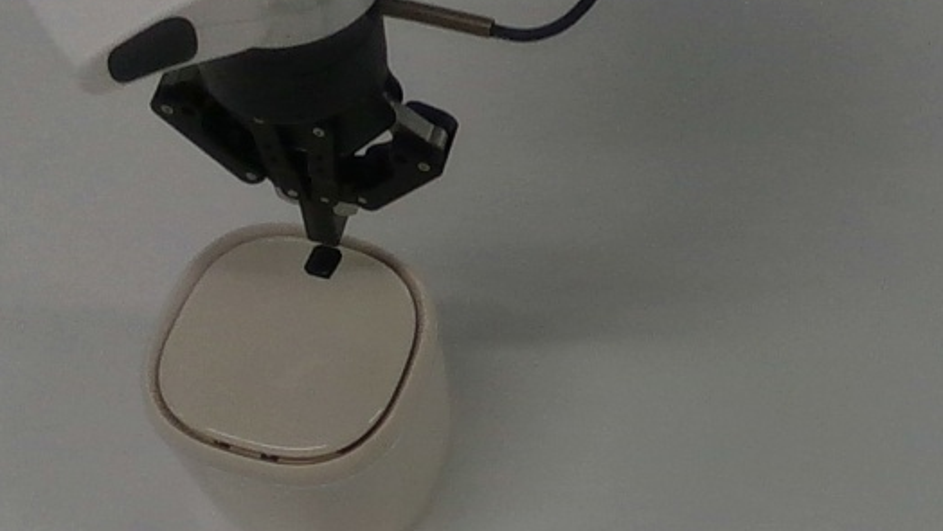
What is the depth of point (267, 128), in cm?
65.6
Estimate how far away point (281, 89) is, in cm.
60.1
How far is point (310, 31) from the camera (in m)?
0.57
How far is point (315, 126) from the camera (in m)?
0.65
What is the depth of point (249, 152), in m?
0.70
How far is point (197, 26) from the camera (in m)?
0.55
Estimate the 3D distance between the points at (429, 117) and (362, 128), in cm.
3.1
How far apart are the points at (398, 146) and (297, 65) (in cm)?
8.7
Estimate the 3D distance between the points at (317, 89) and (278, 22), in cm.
5.0
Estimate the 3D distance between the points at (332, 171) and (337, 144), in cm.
1.7
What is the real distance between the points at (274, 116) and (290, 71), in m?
0.03
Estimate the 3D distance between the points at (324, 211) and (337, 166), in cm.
4.5
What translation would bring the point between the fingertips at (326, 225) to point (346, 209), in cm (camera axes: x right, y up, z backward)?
1.4, 0.5, 2.5
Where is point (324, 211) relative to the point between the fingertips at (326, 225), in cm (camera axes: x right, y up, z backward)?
0.6, 0.3, 3.2
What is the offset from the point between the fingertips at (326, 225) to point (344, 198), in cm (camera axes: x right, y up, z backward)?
1.6, 0.8, 3.6
